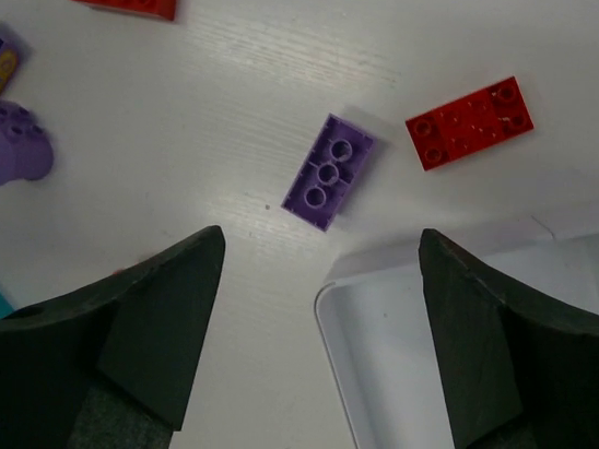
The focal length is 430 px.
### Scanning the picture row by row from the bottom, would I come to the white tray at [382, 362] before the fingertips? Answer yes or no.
Yes.

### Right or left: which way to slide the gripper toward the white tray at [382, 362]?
right

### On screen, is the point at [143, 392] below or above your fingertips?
In the frame, the point at [143, 392] is below the fingertips.

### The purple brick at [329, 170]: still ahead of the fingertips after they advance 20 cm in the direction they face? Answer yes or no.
No

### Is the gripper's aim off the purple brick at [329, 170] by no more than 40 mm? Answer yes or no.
No

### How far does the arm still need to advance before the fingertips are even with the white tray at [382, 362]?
0.8 cm in the pointing direction.

